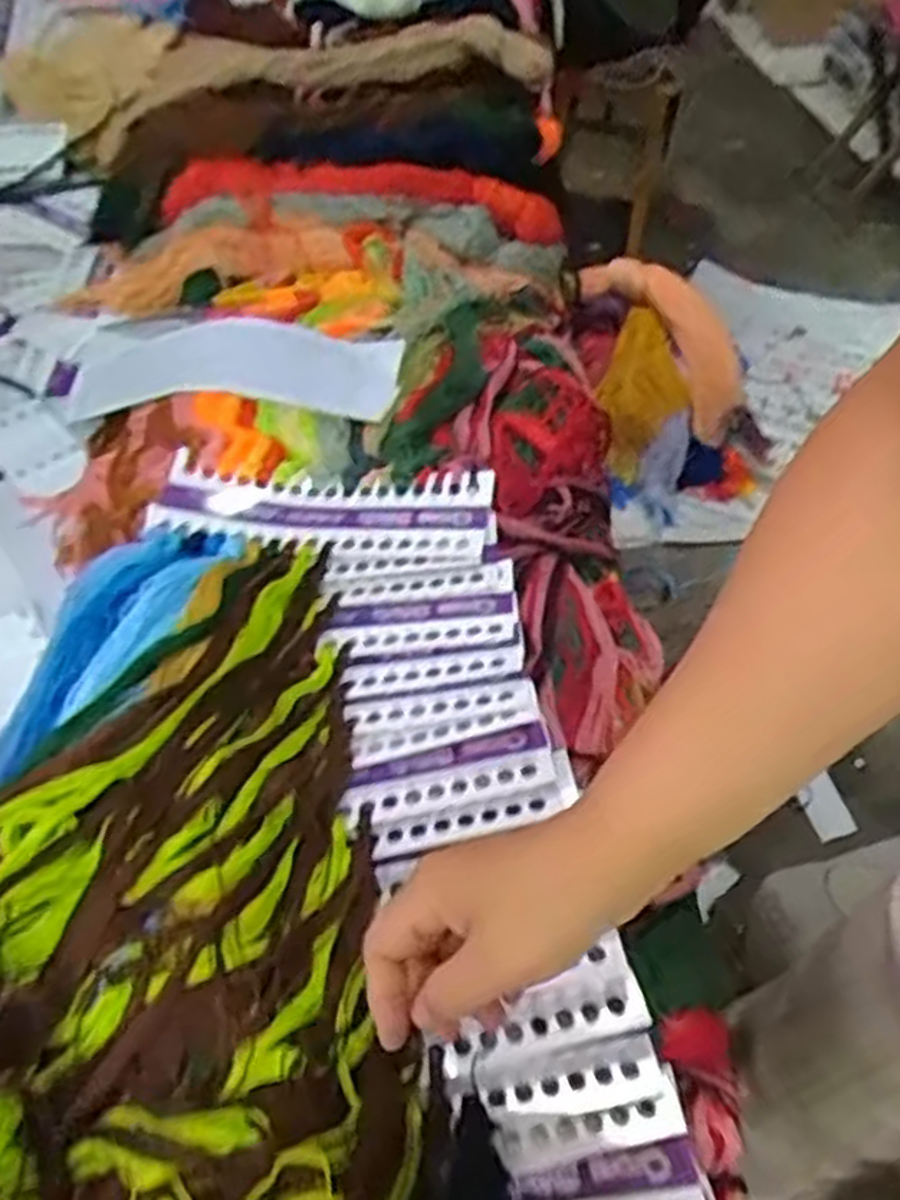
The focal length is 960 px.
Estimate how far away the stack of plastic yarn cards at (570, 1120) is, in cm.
47.3
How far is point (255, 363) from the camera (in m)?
0.830
